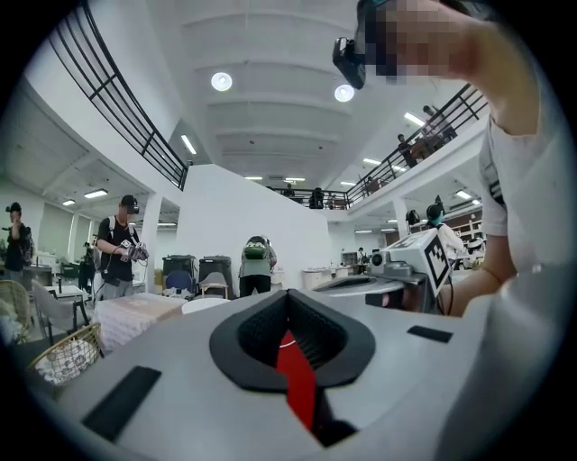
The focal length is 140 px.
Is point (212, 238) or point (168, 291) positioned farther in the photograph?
point (212, 238)

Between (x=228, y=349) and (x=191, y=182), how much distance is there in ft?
12.977

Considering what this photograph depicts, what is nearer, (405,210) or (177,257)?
(177,257)

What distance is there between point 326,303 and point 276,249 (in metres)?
2.846

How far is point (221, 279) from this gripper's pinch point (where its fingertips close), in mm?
2214

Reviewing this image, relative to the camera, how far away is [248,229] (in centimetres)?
286.4

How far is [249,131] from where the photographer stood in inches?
158.15

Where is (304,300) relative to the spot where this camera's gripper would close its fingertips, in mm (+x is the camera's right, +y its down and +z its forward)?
(3, -4, -23)

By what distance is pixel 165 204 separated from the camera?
2.542m

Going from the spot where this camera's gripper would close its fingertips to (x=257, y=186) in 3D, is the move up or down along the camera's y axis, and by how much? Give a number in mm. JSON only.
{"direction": "up", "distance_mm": 1069}

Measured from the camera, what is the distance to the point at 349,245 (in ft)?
18.160

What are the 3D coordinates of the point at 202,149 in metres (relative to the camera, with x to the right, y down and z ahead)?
(-2.848, -2.664, 3.707)

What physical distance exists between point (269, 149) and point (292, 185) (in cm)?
204.5

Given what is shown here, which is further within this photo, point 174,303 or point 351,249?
point 351,249

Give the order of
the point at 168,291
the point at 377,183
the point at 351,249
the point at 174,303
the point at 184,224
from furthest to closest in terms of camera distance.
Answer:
the point at 351,249
the point at 377,183
the point at 184,224
the point at 168,291
the point at 174,303

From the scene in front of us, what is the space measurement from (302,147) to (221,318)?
18.888 feet

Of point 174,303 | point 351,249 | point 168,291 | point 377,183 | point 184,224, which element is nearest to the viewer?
point 174,303

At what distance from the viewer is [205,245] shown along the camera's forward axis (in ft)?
8.623

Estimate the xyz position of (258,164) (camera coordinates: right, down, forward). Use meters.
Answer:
(-1.306, -2.842, 5.578)

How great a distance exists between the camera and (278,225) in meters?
3.026

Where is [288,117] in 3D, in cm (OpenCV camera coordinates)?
(3.0, -357.3, 363.8)

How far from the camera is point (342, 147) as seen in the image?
4.655m

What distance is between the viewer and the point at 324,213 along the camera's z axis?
4964mm

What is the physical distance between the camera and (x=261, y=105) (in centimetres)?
320.1

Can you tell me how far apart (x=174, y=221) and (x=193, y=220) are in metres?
1.490

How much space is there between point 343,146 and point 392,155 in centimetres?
205.1

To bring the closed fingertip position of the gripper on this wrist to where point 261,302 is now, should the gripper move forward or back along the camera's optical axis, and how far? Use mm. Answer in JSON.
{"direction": "back", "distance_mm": 23}
